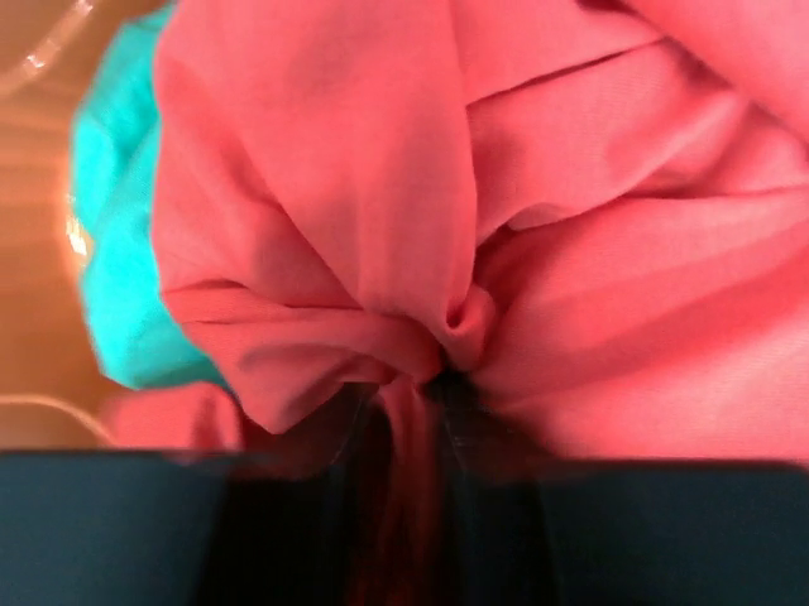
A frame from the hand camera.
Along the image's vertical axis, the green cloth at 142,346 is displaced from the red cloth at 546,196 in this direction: down.
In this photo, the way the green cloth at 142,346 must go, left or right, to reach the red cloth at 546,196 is right.
